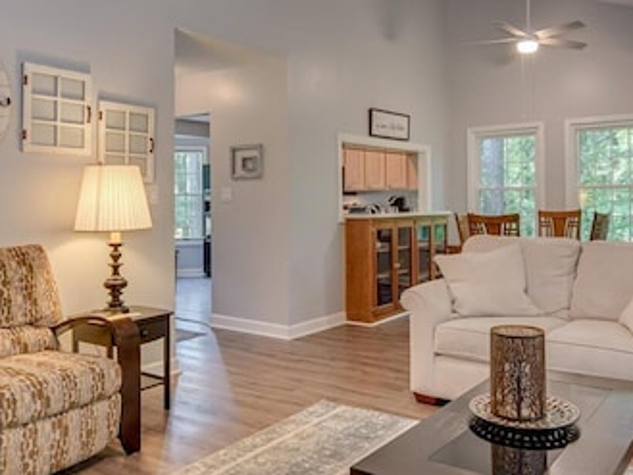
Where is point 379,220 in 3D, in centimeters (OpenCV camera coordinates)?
(60, -17, 572)

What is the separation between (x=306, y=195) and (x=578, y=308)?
256 centimetres

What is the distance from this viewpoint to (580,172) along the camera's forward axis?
664 cm

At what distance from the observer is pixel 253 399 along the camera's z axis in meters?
3.75

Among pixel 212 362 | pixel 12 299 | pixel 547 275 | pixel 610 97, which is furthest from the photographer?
pixel 610 97

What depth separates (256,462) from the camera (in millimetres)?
2847

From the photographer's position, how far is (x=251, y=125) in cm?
541

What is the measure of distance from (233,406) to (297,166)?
2.28m

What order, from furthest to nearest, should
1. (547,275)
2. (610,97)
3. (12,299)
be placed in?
(610,97)
(547,275)
(12,299)

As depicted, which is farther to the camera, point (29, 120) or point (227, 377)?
point (227, 377)

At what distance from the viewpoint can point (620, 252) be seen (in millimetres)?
3507

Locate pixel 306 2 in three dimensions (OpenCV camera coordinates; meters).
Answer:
(-0.08, -2.08, 5.26)

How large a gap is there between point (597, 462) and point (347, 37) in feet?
15.7

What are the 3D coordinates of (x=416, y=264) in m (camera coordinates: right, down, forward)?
(1.03, 0.26, 6.25)

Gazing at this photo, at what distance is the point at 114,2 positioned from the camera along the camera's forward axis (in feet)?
12.5

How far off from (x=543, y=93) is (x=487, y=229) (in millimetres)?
2178

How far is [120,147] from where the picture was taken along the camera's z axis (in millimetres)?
3945

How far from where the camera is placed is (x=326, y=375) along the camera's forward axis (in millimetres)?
4170

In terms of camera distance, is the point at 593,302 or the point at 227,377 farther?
the point at 227,377

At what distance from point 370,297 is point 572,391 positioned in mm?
3396

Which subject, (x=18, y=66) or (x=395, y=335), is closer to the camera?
(x=18, y=66)

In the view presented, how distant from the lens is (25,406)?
2540 mm

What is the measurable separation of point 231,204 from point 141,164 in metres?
1.58
